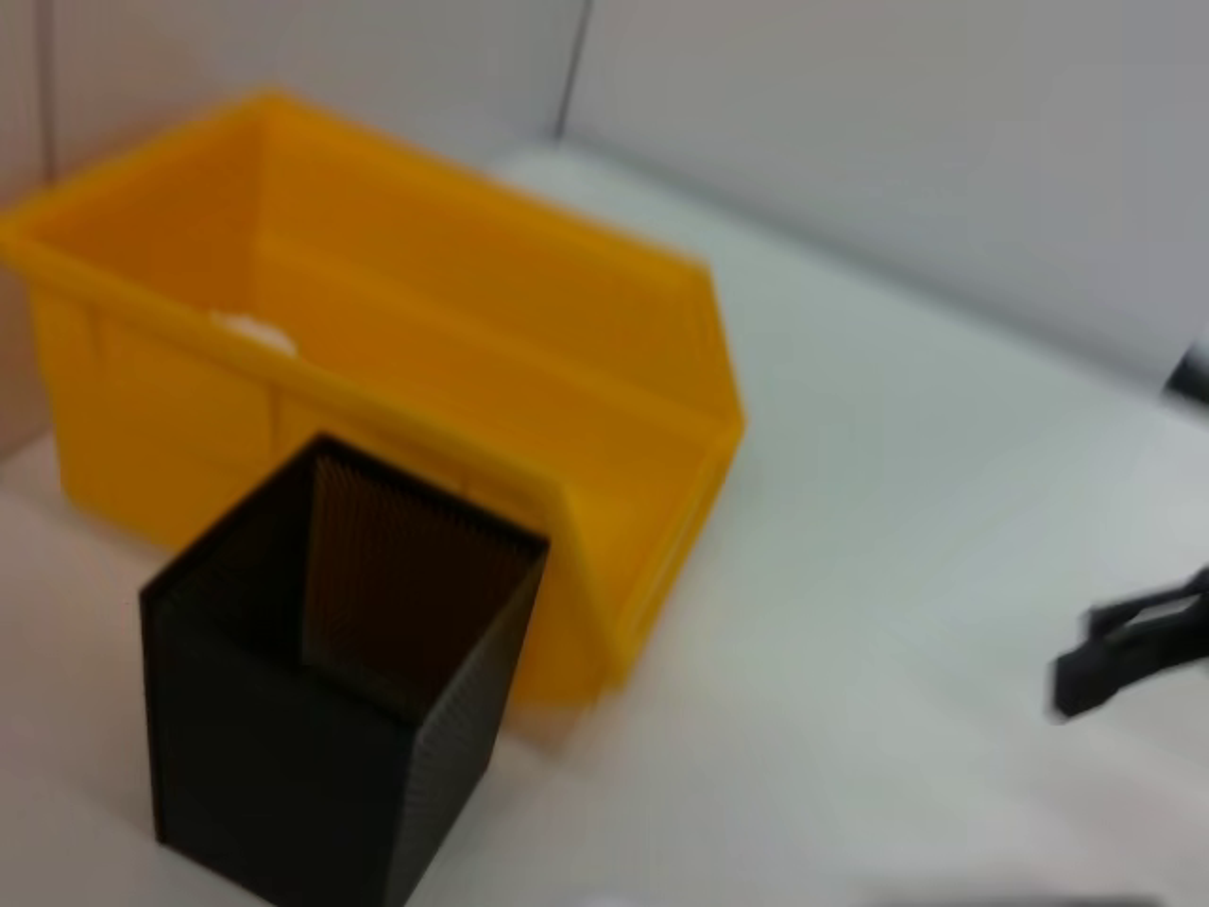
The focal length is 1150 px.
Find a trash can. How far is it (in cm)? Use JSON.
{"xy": [333, 637], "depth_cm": 37.1}
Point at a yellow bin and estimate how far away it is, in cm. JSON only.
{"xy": [505, 348], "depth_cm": 46.6}
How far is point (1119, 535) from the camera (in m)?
0.551
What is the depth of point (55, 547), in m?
0.413
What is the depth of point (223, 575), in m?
0.301
